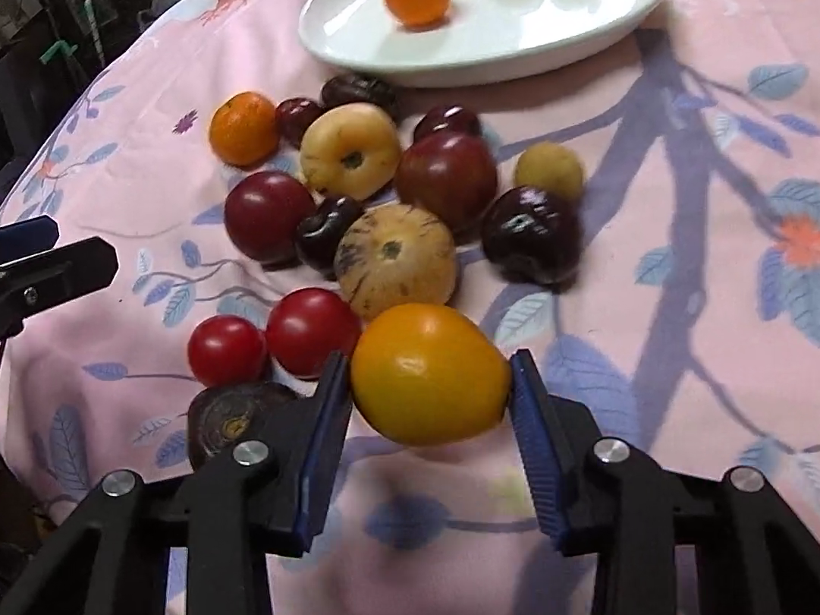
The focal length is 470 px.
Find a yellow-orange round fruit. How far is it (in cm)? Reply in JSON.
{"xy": [431, 373], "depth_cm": 10.2}
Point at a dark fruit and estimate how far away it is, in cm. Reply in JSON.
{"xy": [234, 414], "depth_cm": 13.7}
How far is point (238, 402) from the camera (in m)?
0.142
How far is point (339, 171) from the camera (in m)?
0.198
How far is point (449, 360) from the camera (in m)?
0.104
